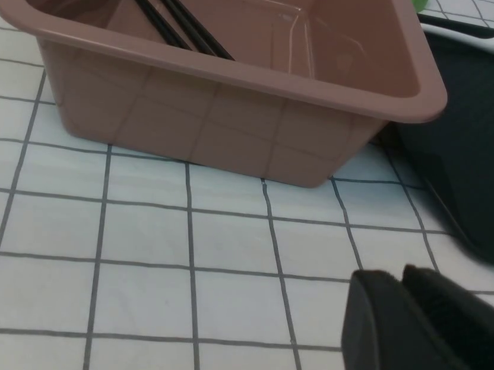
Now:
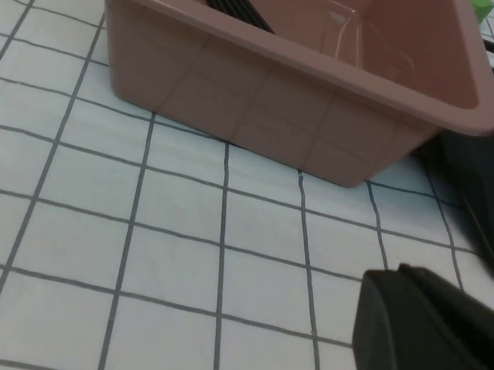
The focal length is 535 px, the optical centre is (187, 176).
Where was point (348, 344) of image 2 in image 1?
[334, 347]
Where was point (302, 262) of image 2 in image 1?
[274, 271]
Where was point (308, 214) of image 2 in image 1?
[276, 222]
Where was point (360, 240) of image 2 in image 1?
[330, 239]
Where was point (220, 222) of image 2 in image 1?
[188, 244]
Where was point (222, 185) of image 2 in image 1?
[186, 206]
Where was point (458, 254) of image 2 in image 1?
[429, 237]
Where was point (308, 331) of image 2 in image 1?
[287, 340]
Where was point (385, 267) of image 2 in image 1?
[358, 262]
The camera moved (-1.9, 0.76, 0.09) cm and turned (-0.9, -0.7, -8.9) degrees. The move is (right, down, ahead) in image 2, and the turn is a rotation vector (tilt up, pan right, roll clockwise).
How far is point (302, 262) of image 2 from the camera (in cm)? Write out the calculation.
In image 1: (274, 271)
Lens distortion: small
With the camera's turn undone = (274, 271) rotated by (0.9, 0.7, 8.9) degrees = (265, 275)
Parallax in x = 265 - 302 = -37 px
Pixels from centre = 265 - 187 = 78 px
Depth = (focal length * move right - pixels from centre * move ahead) / parallax = (535 * (-1.9) - 78 * 0.09) / (-37) = (-1016.5 - 7.02) / (-37) = -1023.52 / (-37) = 27.7 cm
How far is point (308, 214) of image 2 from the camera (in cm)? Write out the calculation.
In image 1: (276, 222)
Lens distortion: small
With the camera's turn undone = (276, 222) rotated by (0.9, 0.7, 8.9) degrees = (275, 227)
Parallax in x = 275 - 308 = -33 px
Pixels from centre = 275 - 187 = 88 px
Depth = (focal length * move right - pixels from centre * move ahead) / parallax = (535 * (-1.9) - 88 * 0.09) / (-33) = (-1016.5 - 7.92) / (-33) = -1024.42 / (-33) = 31.0 cm
